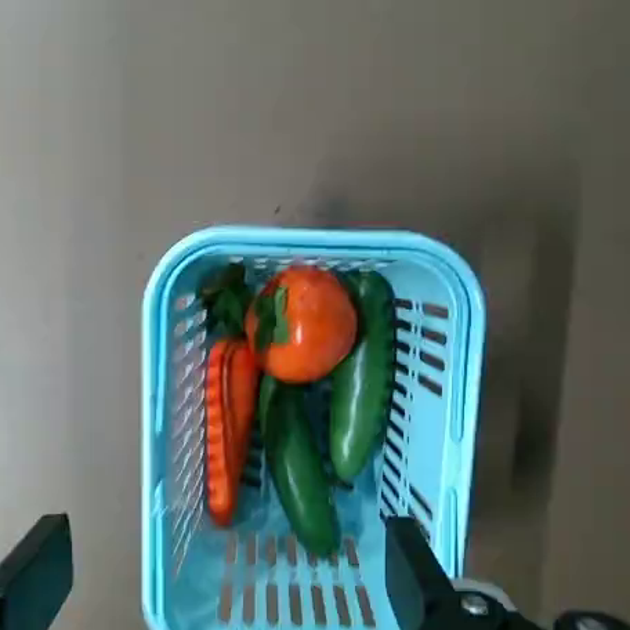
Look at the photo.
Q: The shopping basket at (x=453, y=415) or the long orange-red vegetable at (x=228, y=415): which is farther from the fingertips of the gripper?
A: long orange-red vegetable
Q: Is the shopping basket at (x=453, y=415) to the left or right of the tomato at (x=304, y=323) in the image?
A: right
